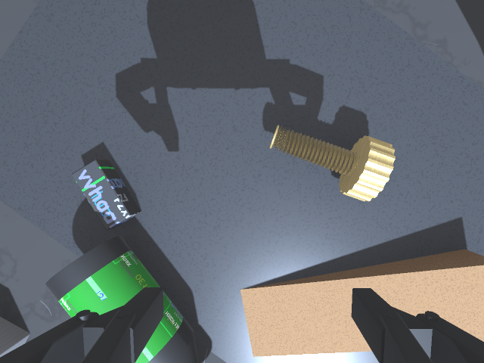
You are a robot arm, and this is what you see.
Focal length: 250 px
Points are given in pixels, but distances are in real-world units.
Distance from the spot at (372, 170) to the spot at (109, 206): 8.0 inches
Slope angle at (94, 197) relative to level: 0°
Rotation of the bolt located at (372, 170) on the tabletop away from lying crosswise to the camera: 19°
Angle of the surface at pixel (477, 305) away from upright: 80°
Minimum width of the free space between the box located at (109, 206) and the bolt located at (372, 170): 4.9 inches
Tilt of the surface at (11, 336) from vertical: 0°
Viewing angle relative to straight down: 5°
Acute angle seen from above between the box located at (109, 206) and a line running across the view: 58°
